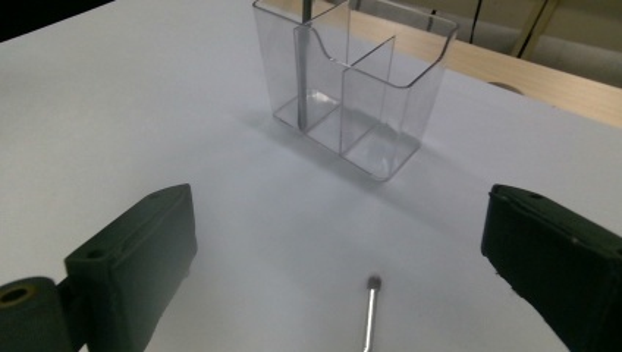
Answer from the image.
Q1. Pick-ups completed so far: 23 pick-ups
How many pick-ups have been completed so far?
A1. 23 pick-ups

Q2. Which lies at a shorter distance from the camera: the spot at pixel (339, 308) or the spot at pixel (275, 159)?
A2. The spot at pixel (339, 308)

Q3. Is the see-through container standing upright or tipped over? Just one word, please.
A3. Upright

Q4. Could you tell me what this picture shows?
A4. Two dark gripper fingers reach over a white surface with a clear plastic divided holder and a thin silvery rod with a dark tip.

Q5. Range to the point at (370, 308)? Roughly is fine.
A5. Roughly 182 millimetres

